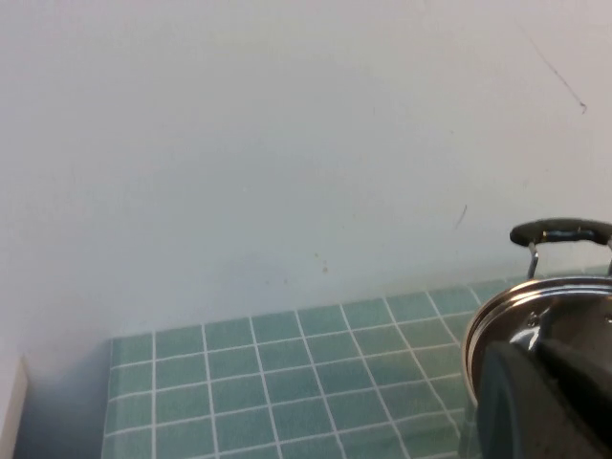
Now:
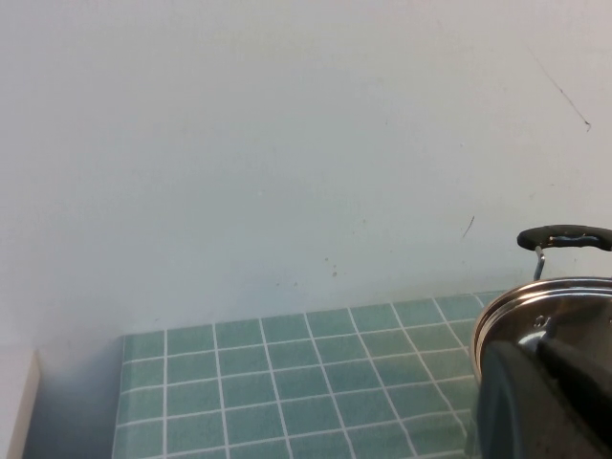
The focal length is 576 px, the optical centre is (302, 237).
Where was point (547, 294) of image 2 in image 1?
[540, 293]
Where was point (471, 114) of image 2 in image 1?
[462, 104]
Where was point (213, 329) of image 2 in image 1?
[203, 330]
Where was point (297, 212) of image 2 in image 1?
[285, 210]
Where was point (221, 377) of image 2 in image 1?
[211, 381]
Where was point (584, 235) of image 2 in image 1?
[579, 230]
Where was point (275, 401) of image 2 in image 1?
[266, 404]
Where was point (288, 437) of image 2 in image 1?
[279, 443]
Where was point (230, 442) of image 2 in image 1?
[220, 449]
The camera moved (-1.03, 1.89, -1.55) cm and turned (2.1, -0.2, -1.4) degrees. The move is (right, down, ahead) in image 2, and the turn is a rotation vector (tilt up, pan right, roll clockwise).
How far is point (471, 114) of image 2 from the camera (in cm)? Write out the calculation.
Match in image 1: (462, 104)
Lens distortion: small
With the camera's turn undone = (462, 104) rotated by (-2.1, 0.2, 1.4) degrees = (466, 130)
Parallax in y = 130 - 114 = 16 px
Pixels from centre = 130 - 237 = -107 px
Depth = (focal length * move down - pixels from centre * move ahead) / parallax = (576 * 1.89 - (-107) * (-1.55)) / 16 = (1088.64 - 165.85) / 16 = 922.79 / 16 = 57.7 cm
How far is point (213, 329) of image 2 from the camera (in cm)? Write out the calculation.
Match in image 1: (203, 330)
Lens distortion: small
With the camera's turn undone = (203, 330) rotated by (-2.1, 0.2, 1.4) degrees = (202, 349)
Parallax in y = 349 - 329 = 20 px
Pixels from centre = 349 - 237 = 112 px
Depth = (focal length * move down - pixels from centre * move ahead) / parallax = (576 * 1.89 - 112 * (-1.55)) / 20 = (1088.64 - (-173.6)) / 20 = 1262.24 / 20 = 63.1 cm
